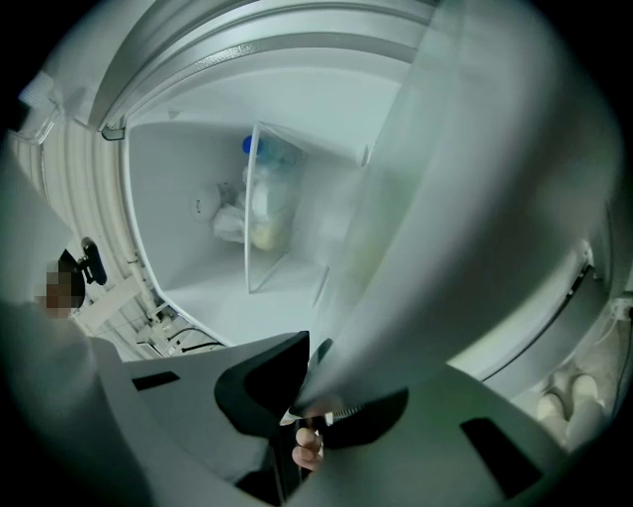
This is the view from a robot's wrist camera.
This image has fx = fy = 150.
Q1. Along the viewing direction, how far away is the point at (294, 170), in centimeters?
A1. 41.9 centimeters

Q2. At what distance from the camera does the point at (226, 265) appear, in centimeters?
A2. 46.5 centimeters

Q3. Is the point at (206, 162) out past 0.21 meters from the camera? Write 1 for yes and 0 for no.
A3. 1

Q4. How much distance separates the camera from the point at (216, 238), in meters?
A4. 0.455 meters

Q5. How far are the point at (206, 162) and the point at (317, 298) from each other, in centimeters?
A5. 51.0 centimeters

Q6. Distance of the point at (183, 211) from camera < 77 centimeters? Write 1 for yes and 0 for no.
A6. 1

